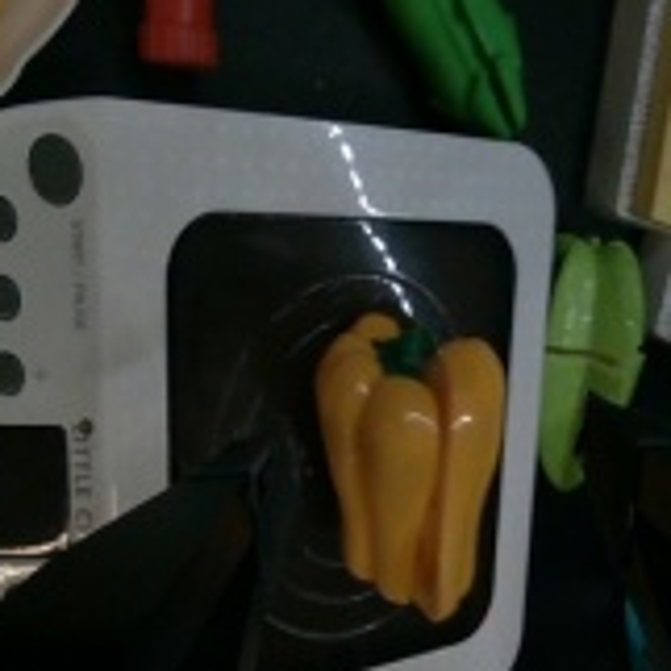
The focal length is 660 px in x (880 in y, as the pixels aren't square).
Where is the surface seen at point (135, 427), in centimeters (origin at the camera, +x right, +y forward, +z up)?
(-5.1, 17.5, -1.8)

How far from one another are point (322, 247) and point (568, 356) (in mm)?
104

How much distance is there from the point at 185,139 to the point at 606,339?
0.525ft

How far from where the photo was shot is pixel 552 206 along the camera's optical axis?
22.0 centimetres

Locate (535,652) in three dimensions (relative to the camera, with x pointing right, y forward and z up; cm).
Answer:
(8.5, 27.0, -10.2)

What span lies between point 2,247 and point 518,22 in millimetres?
177

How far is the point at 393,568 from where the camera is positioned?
18.3 cm

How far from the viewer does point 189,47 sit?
0.587 feet

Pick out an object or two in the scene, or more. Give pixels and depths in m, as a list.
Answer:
- yellow bell pepper [414, 460]: 0.169 m
- white scale [122, 293]: 0.172 m

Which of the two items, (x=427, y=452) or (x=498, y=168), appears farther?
(x=498, y=168)

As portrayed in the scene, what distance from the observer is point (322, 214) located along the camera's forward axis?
0.190 metres

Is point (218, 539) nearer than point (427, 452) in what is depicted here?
Yes

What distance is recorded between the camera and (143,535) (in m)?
0.097

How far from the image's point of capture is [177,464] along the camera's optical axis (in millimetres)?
182

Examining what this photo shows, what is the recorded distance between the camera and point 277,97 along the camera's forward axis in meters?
0.208

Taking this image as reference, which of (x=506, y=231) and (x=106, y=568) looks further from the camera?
(x=506, y=231)

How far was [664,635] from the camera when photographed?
0.106 metres

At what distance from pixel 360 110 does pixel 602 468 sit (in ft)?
0.409
